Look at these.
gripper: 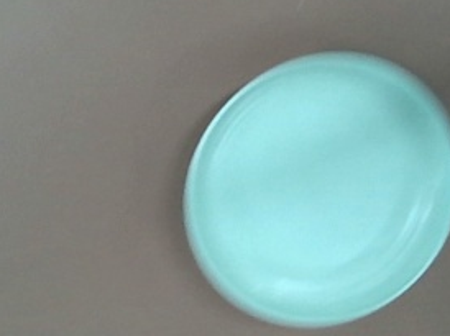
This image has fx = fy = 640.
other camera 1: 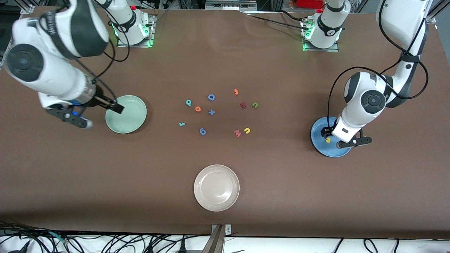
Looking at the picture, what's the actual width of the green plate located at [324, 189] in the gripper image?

Around 21 centimeters

